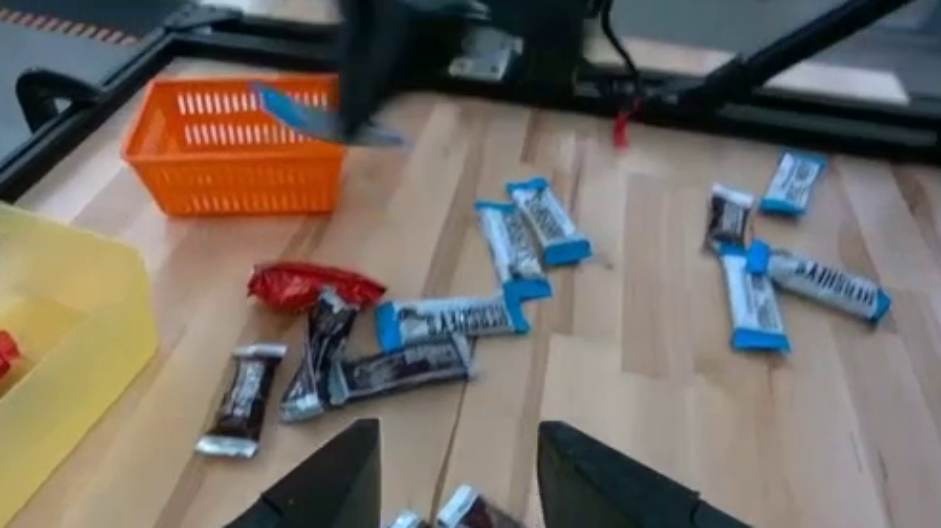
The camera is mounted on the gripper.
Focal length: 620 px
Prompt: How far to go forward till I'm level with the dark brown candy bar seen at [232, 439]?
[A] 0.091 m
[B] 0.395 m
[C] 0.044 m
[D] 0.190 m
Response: [D] 0.190 m

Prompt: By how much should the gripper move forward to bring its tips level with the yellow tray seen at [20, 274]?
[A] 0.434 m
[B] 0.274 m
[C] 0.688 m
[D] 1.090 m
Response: [B] 0.274 m

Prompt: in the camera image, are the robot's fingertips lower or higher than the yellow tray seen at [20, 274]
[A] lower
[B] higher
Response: [A] lower

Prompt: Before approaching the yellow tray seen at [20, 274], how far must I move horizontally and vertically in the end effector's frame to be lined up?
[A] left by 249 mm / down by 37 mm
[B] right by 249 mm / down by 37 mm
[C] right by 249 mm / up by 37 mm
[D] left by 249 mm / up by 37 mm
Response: [A] left by 249 mm / down by 37 mm

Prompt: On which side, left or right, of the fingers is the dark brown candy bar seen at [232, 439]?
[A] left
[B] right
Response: [A] left

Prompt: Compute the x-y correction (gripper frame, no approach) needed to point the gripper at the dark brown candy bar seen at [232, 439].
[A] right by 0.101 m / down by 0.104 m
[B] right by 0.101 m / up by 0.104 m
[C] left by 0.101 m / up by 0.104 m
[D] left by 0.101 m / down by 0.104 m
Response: [D] left by 0.101 m / down by 0.104 m

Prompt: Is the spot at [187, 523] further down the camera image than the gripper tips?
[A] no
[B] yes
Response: [B] yes

